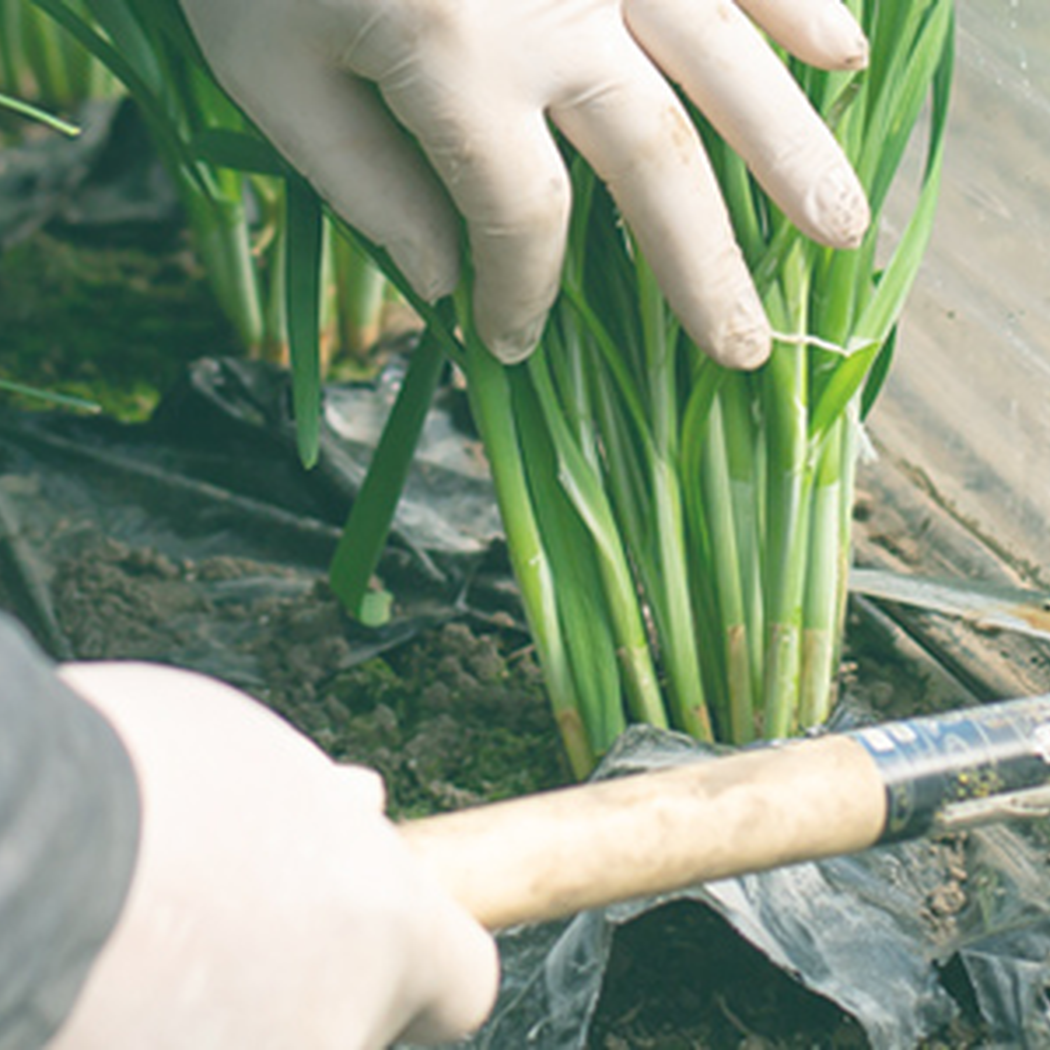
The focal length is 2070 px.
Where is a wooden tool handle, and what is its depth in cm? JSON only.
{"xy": [656, 831], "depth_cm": 44.7}
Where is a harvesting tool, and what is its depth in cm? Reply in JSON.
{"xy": [887, 764], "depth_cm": 48.8}
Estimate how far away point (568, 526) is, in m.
0.598
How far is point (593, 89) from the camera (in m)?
0.518
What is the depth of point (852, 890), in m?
0.579
